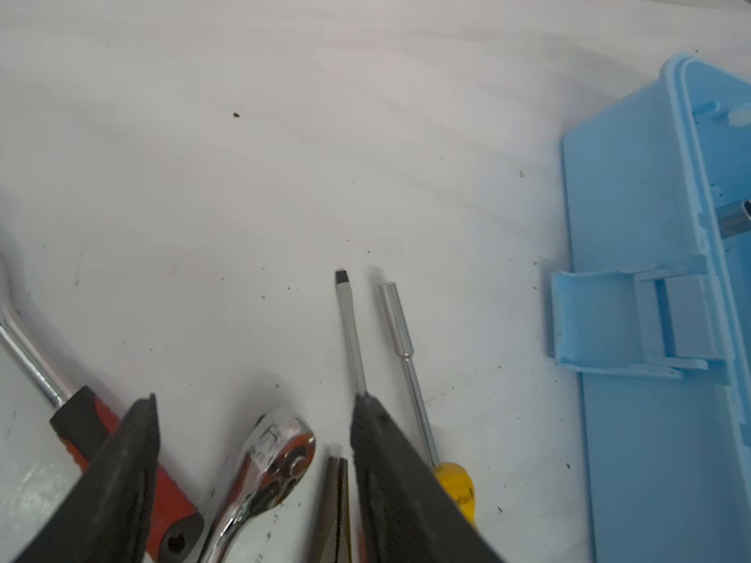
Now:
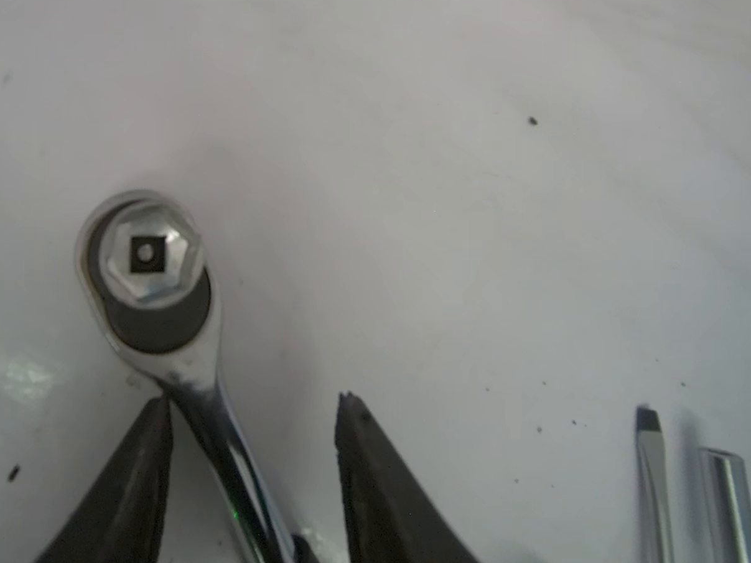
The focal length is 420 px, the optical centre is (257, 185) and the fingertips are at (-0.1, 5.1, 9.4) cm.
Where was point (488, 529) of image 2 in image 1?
[229, 362]
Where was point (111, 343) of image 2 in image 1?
out of view
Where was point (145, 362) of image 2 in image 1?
out of view
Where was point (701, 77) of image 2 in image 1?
[359, 63]
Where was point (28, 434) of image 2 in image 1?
out of view
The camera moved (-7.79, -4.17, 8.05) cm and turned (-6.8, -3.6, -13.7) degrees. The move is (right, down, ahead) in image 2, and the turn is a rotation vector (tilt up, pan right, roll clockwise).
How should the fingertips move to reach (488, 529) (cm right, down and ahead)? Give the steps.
Same point in image 1: (229, 362)
Lens distortion: small
Corrected for the turn = (229, 362) rotated by (6.8, 3.6, 13.7) degrees = (222, 298)
Parallax in x = 222 - 488 = -266 px
Pixels from centre = 222 - 257 = -35 px
Depth = (focal length * move right - pixels from centre * move ahead) / parallax = (420 * (-7.79) - (-35) * 8.05) / (-266) = (-3271.8 - (-281.75)) / (-266) = -2990.05 / (-266) = 11.2 cm
Right of the camera ~ 6.2 cm
Down from the camera ~ 8.6 cm
From the fingertips = (right, down, depth) - fingertips = (6.2, 8.6, 11.2) - (-0.1, 5.1, 9.4) = (6.3, 3.5, 1.8) cm
Would the fingertips close on that exact spot? no
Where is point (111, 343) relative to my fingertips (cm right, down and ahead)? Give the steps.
Same point in image 1: out of view, so can't triangulate
Depth by eye ~ 9.5 cm
Right of the camera ~ -3.3 cm
Down from the camera ~ 3.3 cm
From the fingertips = (right, down, depth) - fingertips = (-3.3, 3.3, 9.5) - (-0.1, 5.1, 9.4) = (-3.2, -1.8, 0.1) cm
Would the fingertips close on that exact spot? maybe
